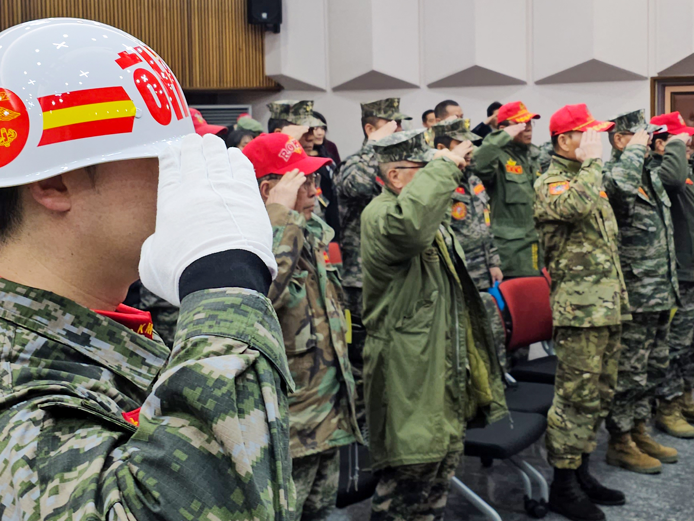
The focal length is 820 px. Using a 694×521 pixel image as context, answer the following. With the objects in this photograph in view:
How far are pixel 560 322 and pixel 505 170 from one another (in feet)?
6.83

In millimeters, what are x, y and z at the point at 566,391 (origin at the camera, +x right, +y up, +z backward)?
(905, -538, -3378)

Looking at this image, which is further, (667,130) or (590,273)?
(667,130)

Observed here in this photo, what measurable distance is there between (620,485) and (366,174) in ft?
6.01

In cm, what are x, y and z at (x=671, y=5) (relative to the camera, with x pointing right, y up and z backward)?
(290, 228, -733)

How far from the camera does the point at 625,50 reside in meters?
7.42

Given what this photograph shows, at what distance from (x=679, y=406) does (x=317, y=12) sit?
5.55 metres

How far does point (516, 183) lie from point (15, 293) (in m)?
4.80

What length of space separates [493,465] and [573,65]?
476 cm

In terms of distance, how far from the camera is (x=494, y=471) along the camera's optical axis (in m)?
3.73

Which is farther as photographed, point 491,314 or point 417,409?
point 491,314

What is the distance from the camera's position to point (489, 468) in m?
3.77

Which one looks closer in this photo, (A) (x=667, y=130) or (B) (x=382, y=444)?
(B) (x=382, y=444)

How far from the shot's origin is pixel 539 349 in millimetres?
5663

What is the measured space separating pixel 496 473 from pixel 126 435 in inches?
128

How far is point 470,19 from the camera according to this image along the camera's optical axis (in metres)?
7.76

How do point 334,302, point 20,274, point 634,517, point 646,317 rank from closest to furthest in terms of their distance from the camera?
point 20,274, point 334,302, point 634,517, point 646,317

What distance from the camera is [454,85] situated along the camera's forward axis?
26.5 ft

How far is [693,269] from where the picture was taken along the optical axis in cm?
440

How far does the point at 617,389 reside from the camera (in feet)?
12.7

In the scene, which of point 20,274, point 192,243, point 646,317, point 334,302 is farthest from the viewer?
point 646,317

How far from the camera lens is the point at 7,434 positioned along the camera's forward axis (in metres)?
0.65

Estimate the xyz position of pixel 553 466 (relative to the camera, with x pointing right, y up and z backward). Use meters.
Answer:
(0.90, -0.90, -3.57)
